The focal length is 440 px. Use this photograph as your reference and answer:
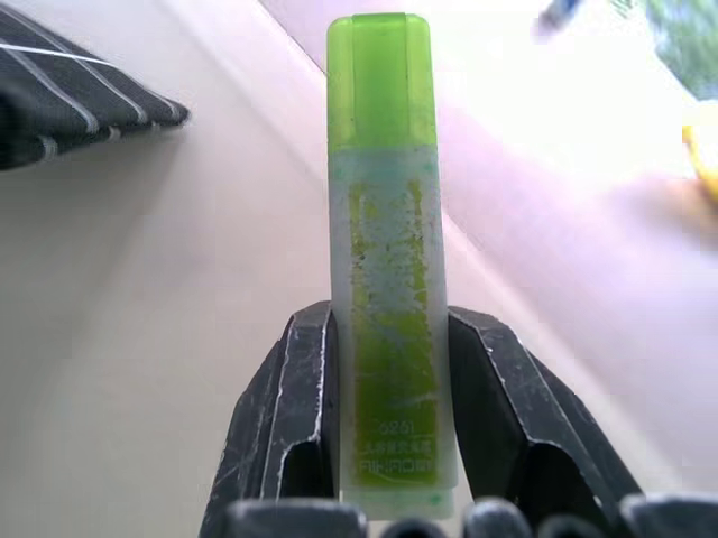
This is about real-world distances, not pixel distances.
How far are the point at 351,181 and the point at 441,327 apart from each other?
34 millimetres

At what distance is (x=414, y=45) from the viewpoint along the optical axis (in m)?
0.093

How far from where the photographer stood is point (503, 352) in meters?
0.072

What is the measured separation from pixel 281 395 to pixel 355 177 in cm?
4.6

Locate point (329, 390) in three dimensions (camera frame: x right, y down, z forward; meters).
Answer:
(-0.004, 0.019, 0.070)

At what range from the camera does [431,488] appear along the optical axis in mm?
85

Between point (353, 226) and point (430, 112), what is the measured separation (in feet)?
0.098

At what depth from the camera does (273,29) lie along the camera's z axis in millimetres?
231

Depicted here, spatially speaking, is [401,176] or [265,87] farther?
[265,87]

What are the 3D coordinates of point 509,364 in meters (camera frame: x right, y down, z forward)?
(0.024, 0.015, 0.069)

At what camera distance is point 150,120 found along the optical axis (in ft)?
0.579

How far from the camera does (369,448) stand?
8.5cm

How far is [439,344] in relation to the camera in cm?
8.6

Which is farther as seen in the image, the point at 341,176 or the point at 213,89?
the point at 213,89

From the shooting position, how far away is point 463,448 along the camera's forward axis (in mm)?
79

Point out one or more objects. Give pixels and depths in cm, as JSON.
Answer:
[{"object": "brighter cap", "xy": [379, 77], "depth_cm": 9.2}]
